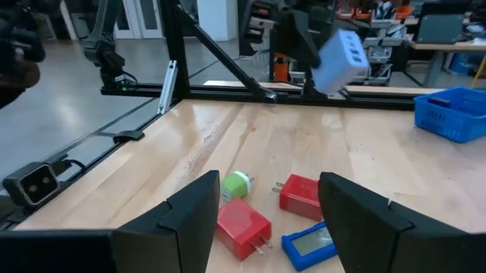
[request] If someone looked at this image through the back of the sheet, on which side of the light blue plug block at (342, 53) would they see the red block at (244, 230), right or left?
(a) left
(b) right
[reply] (b) right
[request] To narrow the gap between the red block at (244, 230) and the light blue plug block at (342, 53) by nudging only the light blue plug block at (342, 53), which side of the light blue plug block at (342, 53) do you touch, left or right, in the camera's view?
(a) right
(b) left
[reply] (a) right
